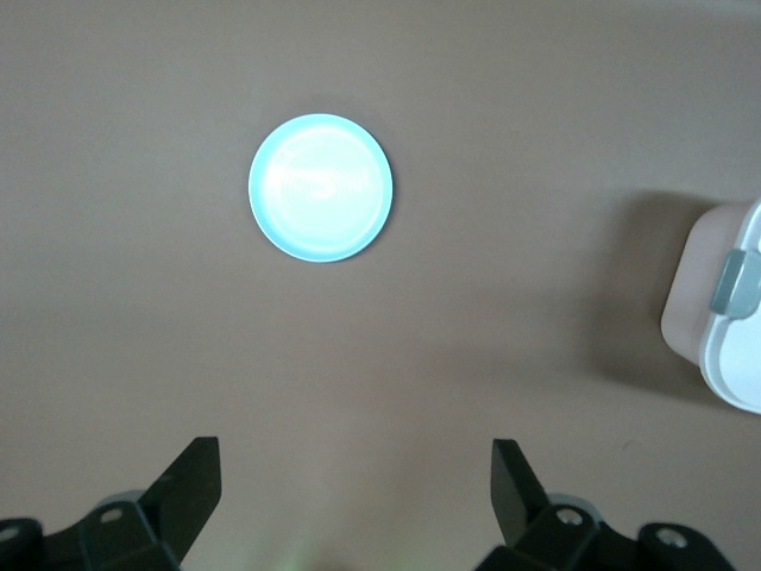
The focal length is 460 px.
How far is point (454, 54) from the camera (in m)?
0.57
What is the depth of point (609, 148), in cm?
57.5
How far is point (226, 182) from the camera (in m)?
0.61
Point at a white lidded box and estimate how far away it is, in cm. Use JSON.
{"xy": [728, 315], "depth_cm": 44.0}
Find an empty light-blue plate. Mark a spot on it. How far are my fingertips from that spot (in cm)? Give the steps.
Where the fingertips would meet: pixel (355, 464), depth ≈ 16.4 cm
Empty light-blue plate: pixel (320, 187), depth ≈ 59.5 cm
Forward = object depth - fingertip depth = 59.5 - 16.4 = 43.1 cm
Right of the fingertips ≈ -7.2 cm
Down from the fingertips ≈ -19.6 cm
Straight-line distance = √(forward² + right² + down²) = √(43.1² + (-7.2)² + (-19.6)²) = 47.9 cm
